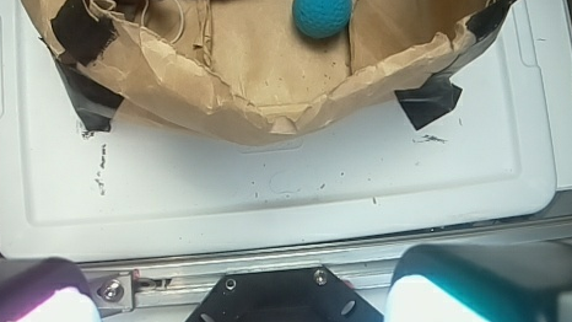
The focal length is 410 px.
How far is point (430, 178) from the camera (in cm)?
28.3
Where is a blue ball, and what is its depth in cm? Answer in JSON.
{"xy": [323, 7], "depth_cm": 26.0}
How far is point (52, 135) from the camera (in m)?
0.29
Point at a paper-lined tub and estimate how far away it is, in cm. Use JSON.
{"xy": [224, 103], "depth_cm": 16.1}
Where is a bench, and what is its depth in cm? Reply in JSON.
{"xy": [284, 178], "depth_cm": 28.6}
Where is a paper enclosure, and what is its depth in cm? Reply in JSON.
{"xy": [259, 114], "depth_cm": 15.8}
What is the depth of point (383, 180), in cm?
28.4
